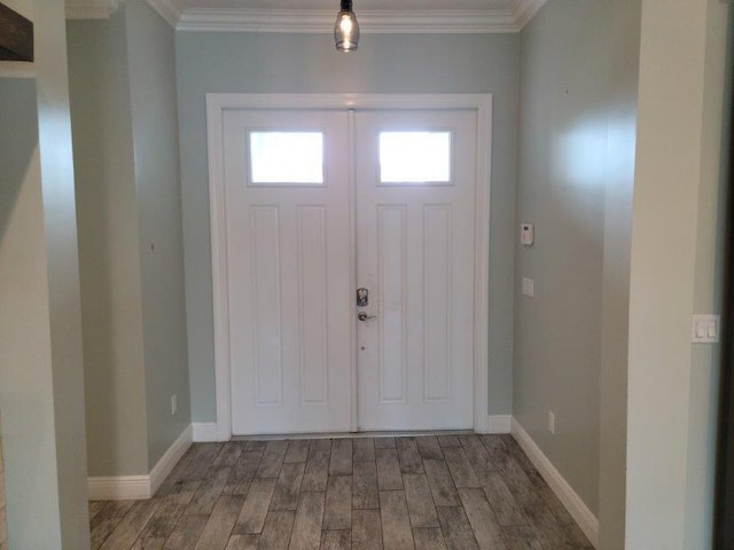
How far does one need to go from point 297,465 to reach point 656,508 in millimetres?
1975

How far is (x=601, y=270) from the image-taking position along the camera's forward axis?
2137mm

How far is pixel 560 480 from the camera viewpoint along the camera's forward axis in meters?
2.53

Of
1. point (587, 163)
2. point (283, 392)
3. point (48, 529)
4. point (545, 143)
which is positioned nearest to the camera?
point (48, 529)

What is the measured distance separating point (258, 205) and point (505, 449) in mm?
2350

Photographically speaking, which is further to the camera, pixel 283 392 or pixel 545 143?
pixel 283 392

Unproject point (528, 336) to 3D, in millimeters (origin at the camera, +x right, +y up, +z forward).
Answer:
(1047, -399, 3029)

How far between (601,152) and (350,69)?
5.79ft

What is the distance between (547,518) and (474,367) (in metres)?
1.13

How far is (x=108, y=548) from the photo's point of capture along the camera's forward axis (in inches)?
86.3

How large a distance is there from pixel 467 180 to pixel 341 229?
37.2 inches

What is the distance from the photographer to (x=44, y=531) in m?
1.49

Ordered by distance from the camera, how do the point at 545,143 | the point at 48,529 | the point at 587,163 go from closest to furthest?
1. the point at 48,529
2. the point at 587,163
3. the point at 545,143

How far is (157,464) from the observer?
272cm

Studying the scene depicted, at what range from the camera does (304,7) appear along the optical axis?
117 inches

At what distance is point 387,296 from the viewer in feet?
10.8

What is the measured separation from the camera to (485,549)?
2.15 m

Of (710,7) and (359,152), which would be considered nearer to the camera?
(710,7)

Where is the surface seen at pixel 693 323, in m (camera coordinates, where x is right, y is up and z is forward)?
(1.17, -0.17, 1.67)

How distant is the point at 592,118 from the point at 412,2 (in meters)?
1.42

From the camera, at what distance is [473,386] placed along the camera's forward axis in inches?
132

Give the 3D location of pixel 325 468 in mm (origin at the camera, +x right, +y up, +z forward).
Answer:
(-261, -1205, 2908)
